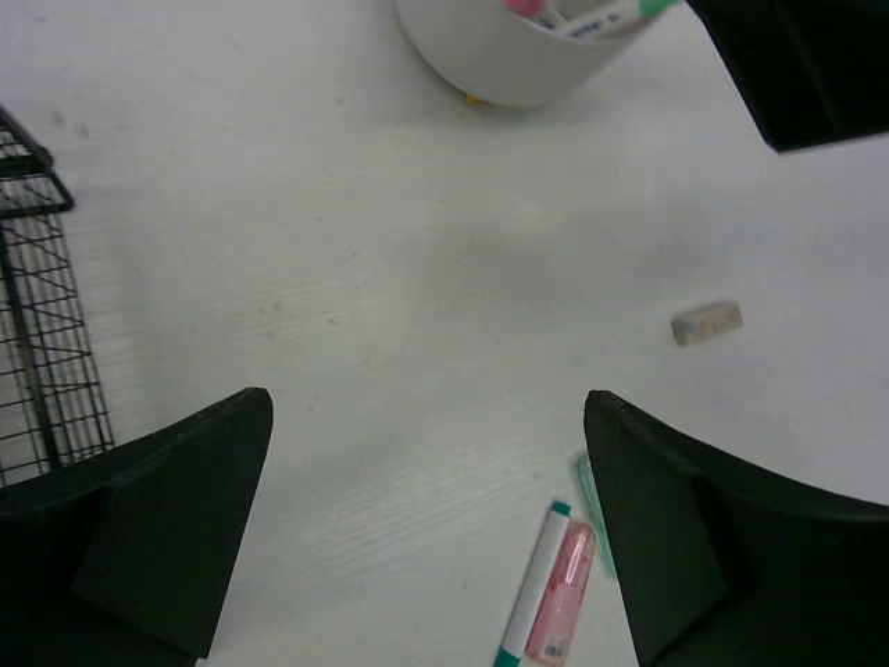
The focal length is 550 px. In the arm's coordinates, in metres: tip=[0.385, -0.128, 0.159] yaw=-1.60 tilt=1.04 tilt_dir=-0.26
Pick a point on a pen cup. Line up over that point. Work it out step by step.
Pen cup: at (514, 63)
Where the gripper would land: (333, 400)
Offset right in the image ≈ 0.078 m
Offset up in the image ≈ 0.172 m
Image right, in the arm's axes = (cos(yaw), sin(yaw)) = (cos(-1.60), sin(-1.60)) = (-0.029, -1.000)
Image up, in the arm's axes = (-sin(yaw), cos(yaw)) = (1.000, -0.029)
Move = offset right · image right + offset up · image up = 0.078 · (-0.029, -1.000) + 0.172 · (1.000, -0.029) = (0.170, -0.083) m
New position = tip + move = (0.385, -0.128) + (0.170, -0.083) = (0.555, -0.211) m
Length of the move = √(0.170² + (-0.083)²) = 0.189 m
Already lined up (within 0.02 m)? 0.189 ≥ 0.02, so no
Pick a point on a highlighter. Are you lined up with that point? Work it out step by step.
Highlighter: at (556, 612)
Where the gripper would land: (333, 400)
Offset right in the image ≈ 0.134 m
Offset up in the image ≈ -0.128 m
Image right, in the arm's axes = (cos(yaw), sin(yaw)) = (cos(-1.60), sin(-1.60)) = (-0.029, -1.000)
Image up, in the arm's axes = (-sin(yaw), cos(yaw)) = (1.000, -0.029)
Move = offset right · image right + offset up · image up = 0.134 · (-0.029, -1.000) + (-0.128) · (1.000, -0.029) = (-0.132, -0.130) m
New position = tip + move = (0.385, -0.128) + (-0.132, -0.130) = (0.253, -0.258) m
Length of the move = √((-0.132)² + (-0.130)²) = 0.185 m
Lined up (within 0.02 m)? 0.185 ≥ 0.02, so no
